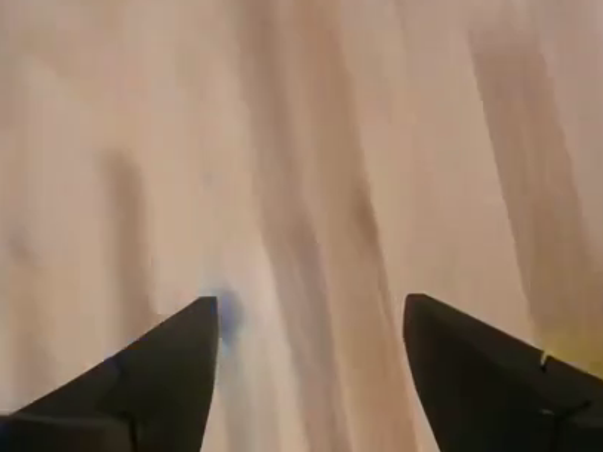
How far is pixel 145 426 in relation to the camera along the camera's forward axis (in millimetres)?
60

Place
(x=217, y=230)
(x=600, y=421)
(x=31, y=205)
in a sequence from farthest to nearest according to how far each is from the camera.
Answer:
(x=31, y=205), (x=217, y=230), (x=600, y=421)

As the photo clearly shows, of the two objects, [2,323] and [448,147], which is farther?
[2,323]

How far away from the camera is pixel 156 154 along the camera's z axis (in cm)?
39.3

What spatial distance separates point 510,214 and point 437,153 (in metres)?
0.066

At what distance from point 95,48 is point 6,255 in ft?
0.655

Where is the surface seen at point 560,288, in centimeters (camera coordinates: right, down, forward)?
(17.3, 4.2, 33.0)

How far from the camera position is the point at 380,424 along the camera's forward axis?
1.089 feet

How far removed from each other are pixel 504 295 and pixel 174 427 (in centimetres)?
30.7

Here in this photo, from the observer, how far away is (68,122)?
41.2 centimetres

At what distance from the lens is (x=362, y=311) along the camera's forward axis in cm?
34.7

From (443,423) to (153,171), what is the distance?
347 millimetres

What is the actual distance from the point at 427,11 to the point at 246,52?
146mm

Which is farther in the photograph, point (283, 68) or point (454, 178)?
point (283, 68)

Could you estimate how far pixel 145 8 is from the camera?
16.54 inches

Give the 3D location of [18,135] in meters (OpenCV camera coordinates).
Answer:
(-0.256, -0.082, 0.418)

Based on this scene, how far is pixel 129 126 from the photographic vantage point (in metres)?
0.402

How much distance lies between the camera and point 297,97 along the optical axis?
38.3cm

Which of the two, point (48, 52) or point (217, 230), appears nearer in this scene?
point (217, 230)

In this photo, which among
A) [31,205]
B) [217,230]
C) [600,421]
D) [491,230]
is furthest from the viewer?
[31,205]

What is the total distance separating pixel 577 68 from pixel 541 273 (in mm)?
150

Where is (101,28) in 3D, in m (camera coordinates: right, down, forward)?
(-0.181, -0.178, 0.423)

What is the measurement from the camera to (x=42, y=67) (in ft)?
1.400
